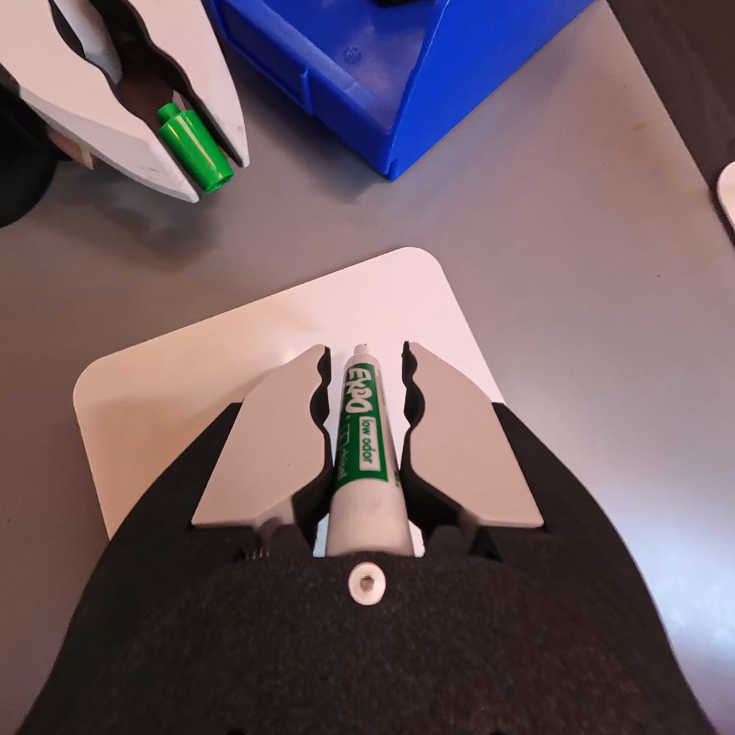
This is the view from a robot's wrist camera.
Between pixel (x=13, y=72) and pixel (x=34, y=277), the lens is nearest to pixel (x=13, y=72).
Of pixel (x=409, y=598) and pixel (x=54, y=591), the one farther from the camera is pixel (x=54, y=591).
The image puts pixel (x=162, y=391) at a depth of 17.8 cm.
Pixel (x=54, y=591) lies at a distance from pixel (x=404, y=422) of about 20.1 cm.
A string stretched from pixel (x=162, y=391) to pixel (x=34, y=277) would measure 10.9 cm.
